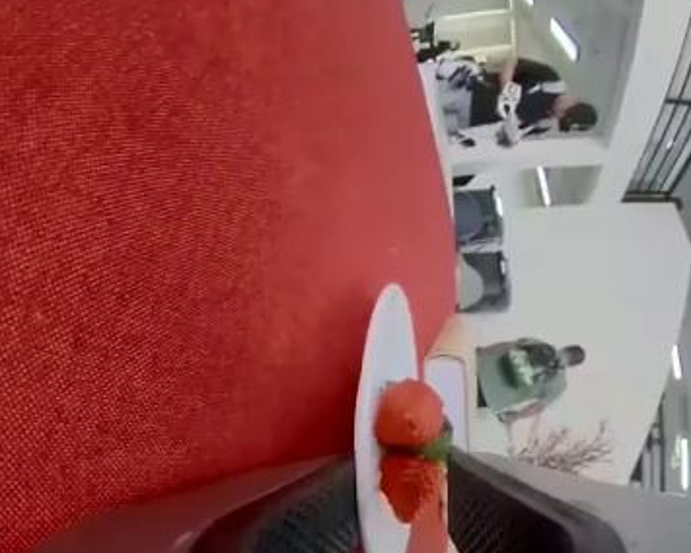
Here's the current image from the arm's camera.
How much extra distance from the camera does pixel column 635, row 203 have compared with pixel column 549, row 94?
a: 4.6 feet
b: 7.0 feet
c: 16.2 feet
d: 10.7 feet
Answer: a
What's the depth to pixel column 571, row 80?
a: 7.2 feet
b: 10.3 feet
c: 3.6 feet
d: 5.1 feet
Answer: b
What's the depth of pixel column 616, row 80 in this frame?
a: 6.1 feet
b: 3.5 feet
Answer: a
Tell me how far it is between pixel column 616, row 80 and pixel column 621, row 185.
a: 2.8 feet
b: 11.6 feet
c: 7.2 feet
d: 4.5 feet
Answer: d
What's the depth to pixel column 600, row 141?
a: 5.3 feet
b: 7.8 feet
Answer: b
